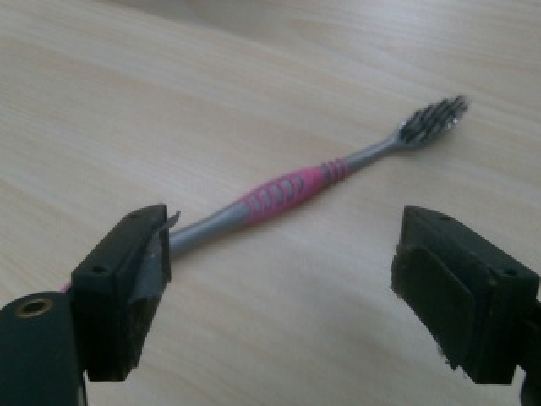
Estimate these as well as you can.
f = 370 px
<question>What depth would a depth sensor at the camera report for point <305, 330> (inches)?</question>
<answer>Point <305, 330> appears at a camera distance of 5.4 inches.</answer>
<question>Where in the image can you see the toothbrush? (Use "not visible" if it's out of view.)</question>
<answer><289, 190></answer>
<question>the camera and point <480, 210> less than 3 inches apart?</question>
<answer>nope</answer>
